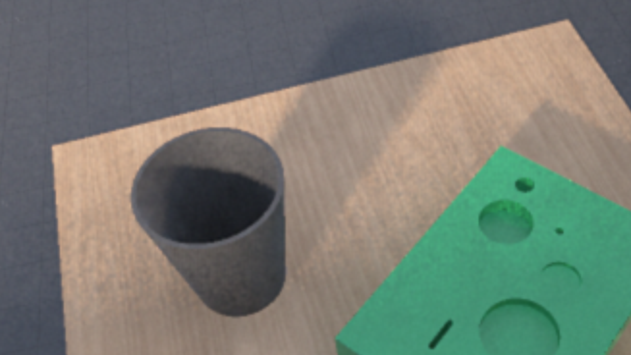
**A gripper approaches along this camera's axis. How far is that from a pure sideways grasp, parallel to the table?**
51 degrees

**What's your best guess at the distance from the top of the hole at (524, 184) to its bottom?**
0.9 cm

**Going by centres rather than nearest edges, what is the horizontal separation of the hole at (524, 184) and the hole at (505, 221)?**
3.2 cm

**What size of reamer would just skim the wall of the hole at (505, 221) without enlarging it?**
3.4 cm

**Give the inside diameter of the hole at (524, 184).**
1.3 cm

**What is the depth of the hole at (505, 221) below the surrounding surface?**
1.1 cm

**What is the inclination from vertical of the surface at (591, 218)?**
90 degrees

